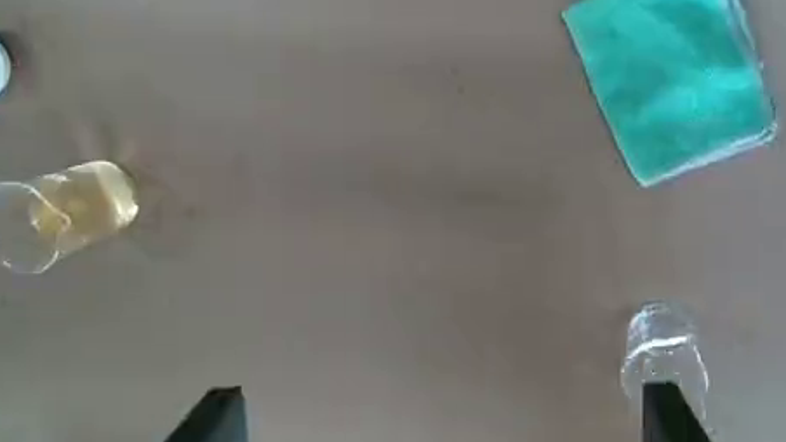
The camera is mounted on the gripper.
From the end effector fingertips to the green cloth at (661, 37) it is 36.9 centimetres.
